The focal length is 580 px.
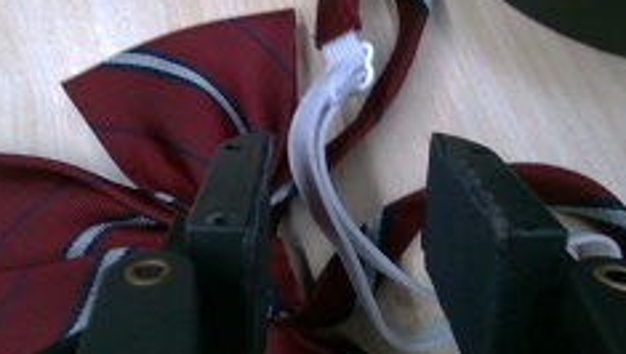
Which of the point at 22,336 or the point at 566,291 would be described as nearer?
the point at 566,291

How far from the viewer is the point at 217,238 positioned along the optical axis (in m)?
0.071

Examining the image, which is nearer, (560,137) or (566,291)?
(566,291)

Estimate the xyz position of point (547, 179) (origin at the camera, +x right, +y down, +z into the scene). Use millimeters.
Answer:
(45, 0, 113)

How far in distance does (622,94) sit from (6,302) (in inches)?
6.06

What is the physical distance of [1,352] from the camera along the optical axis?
0.430 feet

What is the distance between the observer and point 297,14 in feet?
0.486

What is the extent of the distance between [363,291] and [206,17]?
0.263 feet

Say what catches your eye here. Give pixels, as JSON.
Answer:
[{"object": "white elastic strap", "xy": [323, 118]}]

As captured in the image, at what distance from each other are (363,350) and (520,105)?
0.069m

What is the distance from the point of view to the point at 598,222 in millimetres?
129

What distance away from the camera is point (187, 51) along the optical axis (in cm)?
14.3

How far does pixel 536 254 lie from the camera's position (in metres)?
0.070

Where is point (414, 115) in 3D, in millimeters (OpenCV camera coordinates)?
(25, -15, 142)

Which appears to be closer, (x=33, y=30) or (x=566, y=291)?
(x=566, y=291)

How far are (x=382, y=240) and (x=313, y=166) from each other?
3.2cm

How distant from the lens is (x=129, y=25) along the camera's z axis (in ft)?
0.491

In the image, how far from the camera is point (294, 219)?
5.35 inches
